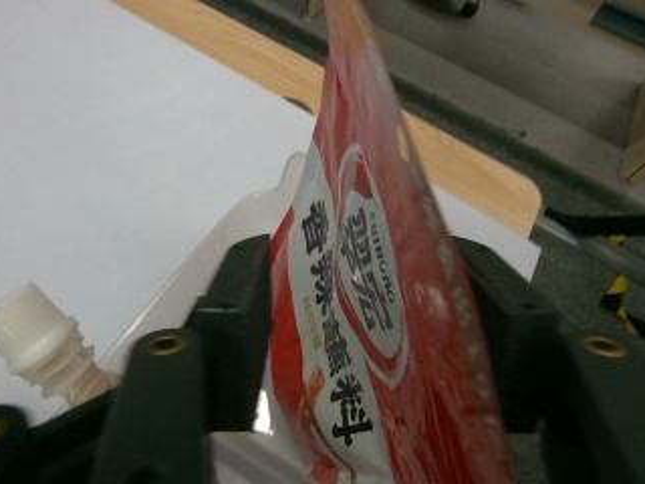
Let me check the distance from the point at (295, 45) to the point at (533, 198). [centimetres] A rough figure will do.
About 122 cm apart.
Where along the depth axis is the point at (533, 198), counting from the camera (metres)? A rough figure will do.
Somewhere near 0.42 m.
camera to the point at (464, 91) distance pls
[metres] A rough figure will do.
About 1.43 m.
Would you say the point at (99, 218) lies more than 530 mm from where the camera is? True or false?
false
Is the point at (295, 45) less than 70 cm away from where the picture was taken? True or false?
false
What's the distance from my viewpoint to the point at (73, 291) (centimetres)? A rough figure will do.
About 28 cm.
